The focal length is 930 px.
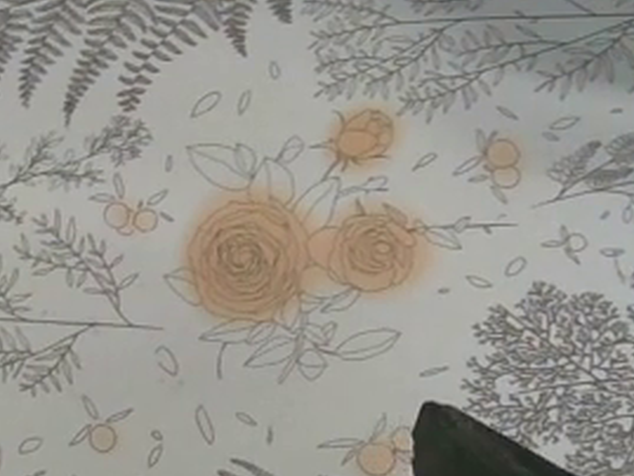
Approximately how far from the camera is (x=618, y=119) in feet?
1.042

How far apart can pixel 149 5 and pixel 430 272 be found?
13.9 centimetres

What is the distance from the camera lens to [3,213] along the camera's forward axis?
32.0 cm

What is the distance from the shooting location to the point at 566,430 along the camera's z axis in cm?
29.4

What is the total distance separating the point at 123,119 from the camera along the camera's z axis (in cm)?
32.7

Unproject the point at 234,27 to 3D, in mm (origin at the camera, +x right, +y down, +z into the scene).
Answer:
(-30, -74, 333)

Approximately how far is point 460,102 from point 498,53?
0.021 meters

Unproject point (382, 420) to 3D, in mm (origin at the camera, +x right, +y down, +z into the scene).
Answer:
(20, 58, 297)

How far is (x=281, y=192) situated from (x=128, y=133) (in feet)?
0.193

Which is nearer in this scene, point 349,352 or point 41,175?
point 349,352

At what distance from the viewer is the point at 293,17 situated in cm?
33.3

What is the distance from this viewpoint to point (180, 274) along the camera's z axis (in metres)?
0.312

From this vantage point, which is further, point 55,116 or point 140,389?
point 55,116

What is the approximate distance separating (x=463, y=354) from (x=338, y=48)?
0.112 m

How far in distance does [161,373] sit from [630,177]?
0.530 feet

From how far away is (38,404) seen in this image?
0.302 m

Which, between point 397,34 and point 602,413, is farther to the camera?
point 397,34

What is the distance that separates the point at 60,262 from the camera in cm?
31.5

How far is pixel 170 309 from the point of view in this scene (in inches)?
12.15

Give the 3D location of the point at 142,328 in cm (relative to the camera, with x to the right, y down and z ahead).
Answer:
(-5.9, 3.1, 30.7)

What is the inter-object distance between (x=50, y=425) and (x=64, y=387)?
0.014 metres
